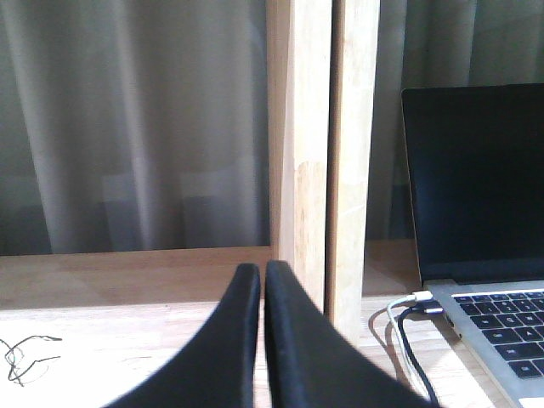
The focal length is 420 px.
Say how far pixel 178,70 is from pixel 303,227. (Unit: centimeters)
About 39.0 centimeters apart.
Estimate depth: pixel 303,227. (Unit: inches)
It's 9.4 inches away.
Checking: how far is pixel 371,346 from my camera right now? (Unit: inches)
14.6 inches.
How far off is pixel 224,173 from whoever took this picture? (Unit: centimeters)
The depth is 60.0 centimeters.
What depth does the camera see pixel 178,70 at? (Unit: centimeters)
The depth is 56.0 centimeters.
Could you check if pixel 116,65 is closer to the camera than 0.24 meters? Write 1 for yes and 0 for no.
0
